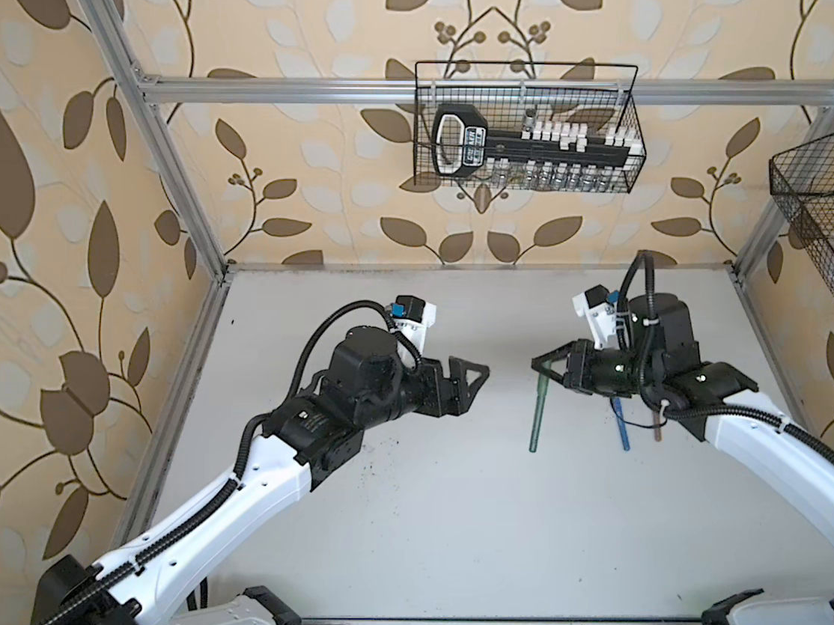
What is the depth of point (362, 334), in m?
0.582
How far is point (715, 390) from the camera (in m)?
0.582
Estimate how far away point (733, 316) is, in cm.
115.3
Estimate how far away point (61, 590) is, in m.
0.405
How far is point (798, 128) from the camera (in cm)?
100.0
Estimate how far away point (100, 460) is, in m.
0.859
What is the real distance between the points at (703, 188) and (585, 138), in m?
0.407
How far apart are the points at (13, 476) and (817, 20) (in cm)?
131.5
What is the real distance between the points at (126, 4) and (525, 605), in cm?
108.4
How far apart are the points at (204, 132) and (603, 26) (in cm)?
71.6
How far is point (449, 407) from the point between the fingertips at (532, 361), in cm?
18.8
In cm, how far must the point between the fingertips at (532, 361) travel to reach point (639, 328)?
20.0
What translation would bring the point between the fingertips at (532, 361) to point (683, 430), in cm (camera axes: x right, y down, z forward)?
13.7, 6.4, -19.4
